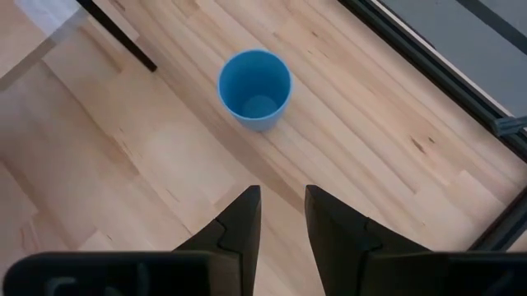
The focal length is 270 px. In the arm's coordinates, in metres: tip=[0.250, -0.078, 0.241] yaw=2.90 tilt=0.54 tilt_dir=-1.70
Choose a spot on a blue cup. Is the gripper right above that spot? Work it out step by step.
Blue cup: pixel (255, 81)
Spot straight below the gripper: (281, 196)
Offset right in the image ≈ -0.032 m
Offset up in the image ≈ 0.147 m
Image right, in the arm's axes = (cos(yaw), sin(yaw)) = (cos(2.90), sin(2.90)) = (-0.971, 0.239)
Image up, in the arm's axes = (-sin(yaw), cos(yaw)) = (-0.239, -0.971)
Move = offset right * image right + offset up * image up = -0.032 * (-0.971, 0.239) + 0.147 * (-0.239, -0.971) = (-0.004, -0.150) m
Target = tip + move = (0.250, -0.078) + (-0.004, -0.150) = (0.246, -0.228) m
Distance to move = sqrt((-0.004)^2 + (-0.150)^2) = 0.150 m
Lined up (within 0.02 m)? 0.150 >= 0.02, so no
